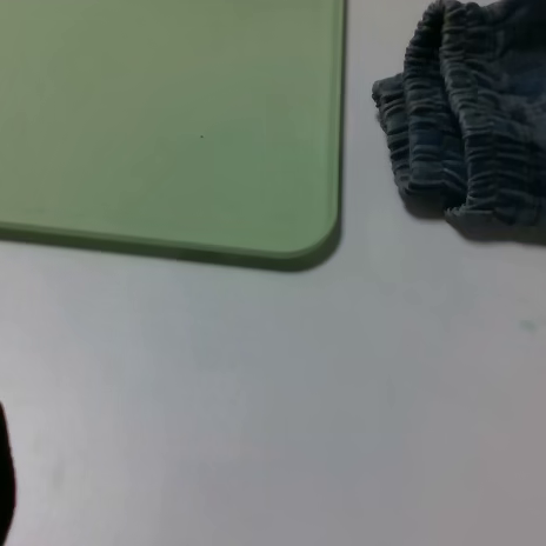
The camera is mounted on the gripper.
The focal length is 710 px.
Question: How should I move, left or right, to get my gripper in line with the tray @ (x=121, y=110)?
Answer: left

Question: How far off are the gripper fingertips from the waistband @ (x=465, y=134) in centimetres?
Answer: 28.2

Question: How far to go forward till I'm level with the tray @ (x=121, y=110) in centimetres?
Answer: 33.4

